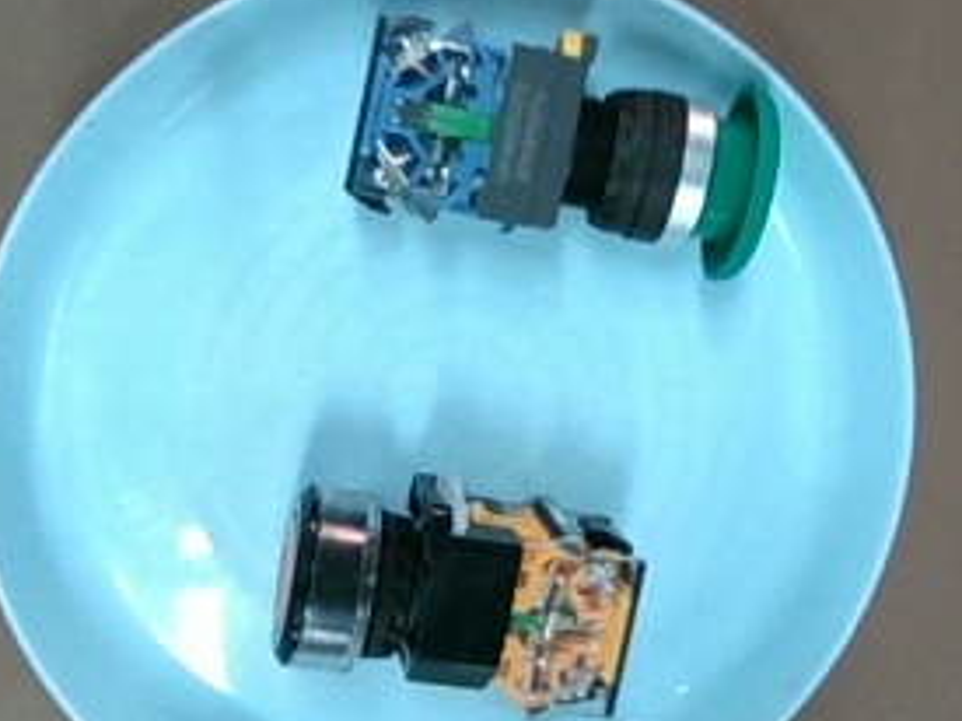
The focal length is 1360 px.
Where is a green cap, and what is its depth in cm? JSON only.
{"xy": [743, 183], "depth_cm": 25.7}
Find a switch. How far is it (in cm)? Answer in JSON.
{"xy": [467, 596], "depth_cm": 25.2}
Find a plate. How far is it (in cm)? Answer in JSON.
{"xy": [110, 397], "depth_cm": 26.8}
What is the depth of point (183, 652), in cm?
27.5
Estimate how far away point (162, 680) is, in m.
0.272
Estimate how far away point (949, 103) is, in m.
0.289
